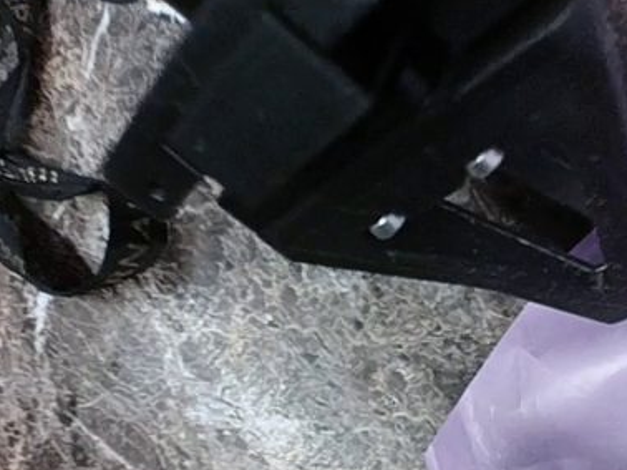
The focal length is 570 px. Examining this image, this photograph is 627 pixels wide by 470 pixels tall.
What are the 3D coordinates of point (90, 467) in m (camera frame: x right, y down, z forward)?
(-0.082, 0.082, 0.183)

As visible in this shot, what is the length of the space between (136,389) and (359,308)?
8.2 cm

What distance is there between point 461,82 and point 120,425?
166mm

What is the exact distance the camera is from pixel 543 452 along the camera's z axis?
0.392 feet

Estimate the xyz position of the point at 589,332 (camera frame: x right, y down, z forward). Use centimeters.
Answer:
(6.3, 2.3, 11.9)

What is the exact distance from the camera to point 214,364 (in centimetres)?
17.2

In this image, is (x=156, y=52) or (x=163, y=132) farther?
(x=156, y=52)

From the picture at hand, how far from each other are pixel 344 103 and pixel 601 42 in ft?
0.10

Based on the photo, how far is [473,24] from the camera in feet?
0.20

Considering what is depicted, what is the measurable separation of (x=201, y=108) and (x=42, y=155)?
0.19 meters

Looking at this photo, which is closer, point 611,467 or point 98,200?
point 611,467

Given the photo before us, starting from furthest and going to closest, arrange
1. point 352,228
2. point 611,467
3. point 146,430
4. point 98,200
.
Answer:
1. point 98,200
2. point 146,430
3. point 611,467
4. point 352,228

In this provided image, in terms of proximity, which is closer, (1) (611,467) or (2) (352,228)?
(2) (352,228)

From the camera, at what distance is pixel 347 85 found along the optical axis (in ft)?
0.20

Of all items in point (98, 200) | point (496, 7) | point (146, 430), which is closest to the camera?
point (496, 7)

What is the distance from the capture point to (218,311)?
0.574 feet

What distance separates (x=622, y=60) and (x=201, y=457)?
176mm

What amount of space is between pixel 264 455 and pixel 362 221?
10.1cm

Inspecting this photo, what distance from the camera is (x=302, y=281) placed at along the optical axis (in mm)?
167

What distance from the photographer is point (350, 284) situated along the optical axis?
161 millimetres

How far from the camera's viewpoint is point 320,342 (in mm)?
161

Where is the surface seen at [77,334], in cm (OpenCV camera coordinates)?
(-8.7, 3.6, 19.5)

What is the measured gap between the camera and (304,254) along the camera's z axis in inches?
3.82
